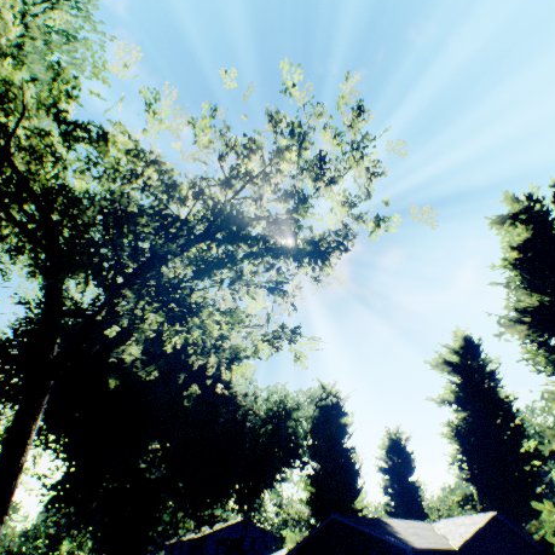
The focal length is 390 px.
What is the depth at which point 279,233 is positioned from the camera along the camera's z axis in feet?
26.1

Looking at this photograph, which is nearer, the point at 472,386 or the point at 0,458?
the point at 0,458

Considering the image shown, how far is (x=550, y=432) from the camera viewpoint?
10671 millimetres

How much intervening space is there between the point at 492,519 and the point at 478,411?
1213 cm

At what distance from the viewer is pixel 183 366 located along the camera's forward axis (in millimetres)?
30714

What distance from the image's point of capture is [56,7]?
18.5 m

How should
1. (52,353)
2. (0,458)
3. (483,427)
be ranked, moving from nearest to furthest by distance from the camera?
1. (0,458)
2. (52,353)
3. (483,427)

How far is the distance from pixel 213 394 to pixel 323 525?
43.3 ft

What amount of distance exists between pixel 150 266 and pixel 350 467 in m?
31.8

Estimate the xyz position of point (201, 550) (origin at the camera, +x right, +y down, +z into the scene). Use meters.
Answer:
(-8.83, 32.02, 43.48)

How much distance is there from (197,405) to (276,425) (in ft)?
29.6

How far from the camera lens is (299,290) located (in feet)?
52.7

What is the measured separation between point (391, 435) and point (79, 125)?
4282 cm

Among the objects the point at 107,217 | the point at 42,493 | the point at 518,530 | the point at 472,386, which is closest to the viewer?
the point at 107,217

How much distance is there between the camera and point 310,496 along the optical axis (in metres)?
32.4

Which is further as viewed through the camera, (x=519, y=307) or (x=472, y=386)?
(x=472, y=386)

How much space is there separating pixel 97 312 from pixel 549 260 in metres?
13.6

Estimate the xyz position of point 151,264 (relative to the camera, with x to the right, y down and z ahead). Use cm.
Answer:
(-293, -26, 960)

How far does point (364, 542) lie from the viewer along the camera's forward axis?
68.9ft

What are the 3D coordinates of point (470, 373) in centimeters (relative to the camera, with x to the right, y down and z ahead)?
(1921, 951, 3590)

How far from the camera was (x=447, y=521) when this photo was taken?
2596 centimetres

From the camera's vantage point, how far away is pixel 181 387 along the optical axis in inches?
1238

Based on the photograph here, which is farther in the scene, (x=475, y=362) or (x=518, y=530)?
(x=475, y=362)
